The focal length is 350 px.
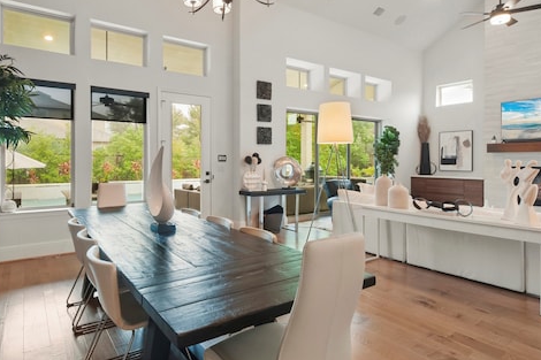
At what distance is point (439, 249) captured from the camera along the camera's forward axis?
389cm

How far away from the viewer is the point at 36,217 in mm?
4047

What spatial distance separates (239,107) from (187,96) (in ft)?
2.90

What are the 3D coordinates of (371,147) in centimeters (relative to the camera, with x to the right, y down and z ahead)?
(227, -75, 813)

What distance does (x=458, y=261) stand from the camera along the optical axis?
3741 millimetres

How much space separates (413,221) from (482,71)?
228 inches

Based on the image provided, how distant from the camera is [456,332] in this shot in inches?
102

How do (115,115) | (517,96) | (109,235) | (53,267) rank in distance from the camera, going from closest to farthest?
(109,235) → (53,267) → (115,115) → (517,96)

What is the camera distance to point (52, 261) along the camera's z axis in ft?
12.9

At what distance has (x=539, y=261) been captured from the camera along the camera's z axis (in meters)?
3.23

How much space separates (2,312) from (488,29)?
878 cm

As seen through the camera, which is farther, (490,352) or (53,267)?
(53,267)

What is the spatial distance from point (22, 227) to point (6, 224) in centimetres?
17

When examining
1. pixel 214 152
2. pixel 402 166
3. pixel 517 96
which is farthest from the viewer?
pixel 402 166

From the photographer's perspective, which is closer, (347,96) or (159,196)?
(159,196)

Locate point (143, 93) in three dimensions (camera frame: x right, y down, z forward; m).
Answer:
(-1.82, -1.23, 4.74)

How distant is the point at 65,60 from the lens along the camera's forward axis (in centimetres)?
410

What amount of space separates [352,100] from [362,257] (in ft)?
21.8

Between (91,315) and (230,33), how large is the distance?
15.3 ft

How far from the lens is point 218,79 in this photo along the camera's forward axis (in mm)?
5521

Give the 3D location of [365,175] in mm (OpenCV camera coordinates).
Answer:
(2138, -119, 8125)

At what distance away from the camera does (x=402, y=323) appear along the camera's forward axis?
2.70 m

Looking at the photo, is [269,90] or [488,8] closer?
[269,90]
